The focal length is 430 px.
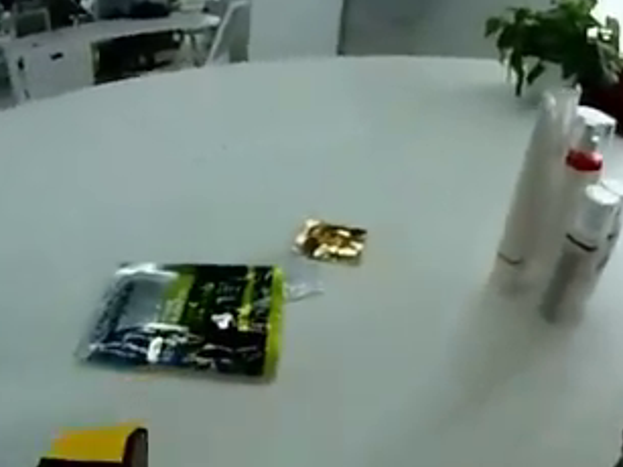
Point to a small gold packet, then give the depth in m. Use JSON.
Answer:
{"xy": [329, 240], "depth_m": 0.425}

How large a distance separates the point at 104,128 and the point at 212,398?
0.597m

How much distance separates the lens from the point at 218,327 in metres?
0.319

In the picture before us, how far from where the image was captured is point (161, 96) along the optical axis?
85.1 centimetres

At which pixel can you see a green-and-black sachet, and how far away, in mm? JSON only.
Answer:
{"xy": [189, 319], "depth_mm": 324}

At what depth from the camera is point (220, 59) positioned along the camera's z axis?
1888 millimetres

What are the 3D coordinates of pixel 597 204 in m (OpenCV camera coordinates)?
(0.209, -0.023, 0.266)

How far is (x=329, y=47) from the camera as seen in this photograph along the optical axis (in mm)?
3019

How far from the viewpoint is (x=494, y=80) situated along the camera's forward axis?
3.920 feet

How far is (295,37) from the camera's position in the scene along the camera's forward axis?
2.840 metres

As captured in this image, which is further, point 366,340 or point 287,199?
point 287,199

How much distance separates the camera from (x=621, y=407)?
24.2 centimetres

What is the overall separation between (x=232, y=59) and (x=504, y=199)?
2.779m

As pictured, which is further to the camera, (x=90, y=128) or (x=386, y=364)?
(x=90, y=128)

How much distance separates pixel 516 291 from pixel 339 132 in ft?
1.353

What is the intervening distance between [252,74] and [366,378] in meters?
0.914

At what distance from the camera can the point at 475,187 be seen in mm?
537

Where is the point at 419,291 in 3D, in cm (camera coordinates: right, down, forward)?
(9.3, 5.1, 36.4)

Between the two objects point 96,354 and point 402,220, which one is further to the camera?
point 402,220
